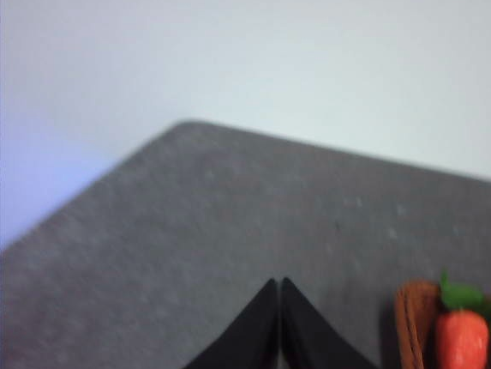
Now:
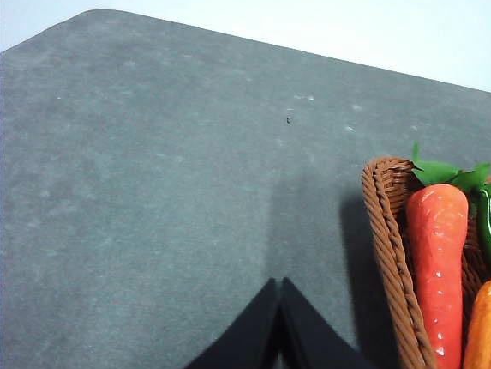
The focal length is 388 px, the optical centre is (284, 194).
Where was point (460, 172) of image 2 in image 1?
[483, 299]
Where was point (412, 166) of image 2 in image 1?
[440, 290]
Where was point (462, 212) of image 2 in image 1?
[482, 340]
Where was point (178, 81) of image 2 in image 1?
[247, 189]
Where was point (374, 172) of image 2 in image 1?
[406, 295]
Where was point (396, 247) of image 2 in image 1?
out of view
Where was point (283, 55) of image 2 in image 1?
[336, 158]
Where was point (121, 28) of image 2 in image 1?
[203, 140]
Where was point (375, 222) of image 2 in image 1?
[403, 347]
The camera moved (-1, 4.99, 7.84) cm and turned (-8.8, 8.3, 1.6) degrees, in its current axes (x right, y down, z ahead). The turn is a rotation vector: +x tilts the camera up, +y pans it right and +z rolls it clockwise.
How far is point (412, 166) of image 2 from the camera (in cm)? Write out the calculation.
Same point in image 1: (440, 290)
Lens distortion: small
Without the rotation = (440, 290) rotated by (8.8, -8.3, -1.6) degrees = (377, 222)
Shift in y = 222 − 166 = 56 px
Pixels from centre = 222 − 194 = 28 px
Depth = (focal length × move down − pixels from centre × move ahead) / shift = (388 × 4.99 − 28 × 7.84) / 56 = (1936.12 − 219.52) / 56 = 1716.6 / 56 = 30.7 cm
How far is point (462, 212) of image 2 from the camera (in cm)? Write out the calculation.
Same point in image 1: (482, 340)
Lens distortion: small
Without the rotation = (482, 340) rotated by (8.8, -8.3, -1.6) degrees = (412, 265)
Shift in y = 265 − 212 = 53 px
Pixels from centre = 265 − 194 = 71 px
Depth = (focal length × move down − pixels from centre × move ahead) / shift = (388 × 4.99 − 71 × 7.84) / 53 = (1936.12 − 556.64) / 53 = 1379.48 / 53 = 26.0 cm
